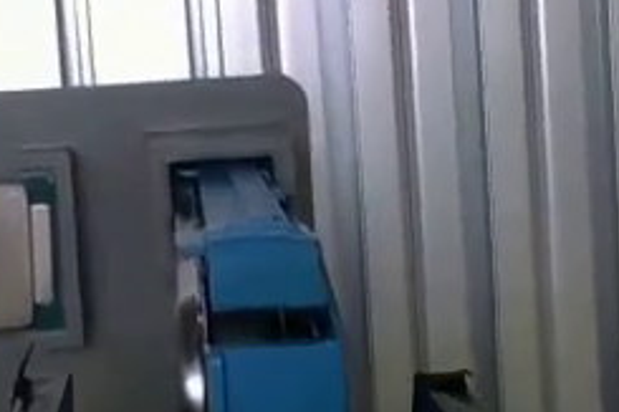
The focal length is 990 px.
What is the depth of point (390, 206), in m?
0.30
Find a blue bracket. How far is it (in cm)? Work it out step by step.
Location: (274, 355)
Edges: (206, 347), (336, 328)
Size in the image = √((336 - 206)² + (347 - 328)²) = 131 px
Physical size ≈ 2.0 cm
Distance from the camera = focal length × physical size / size in the image = 990 × 2.0 / 131 = 15.1 cm
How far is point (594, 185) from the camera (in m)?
0.31
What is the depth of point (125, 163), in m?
0.29
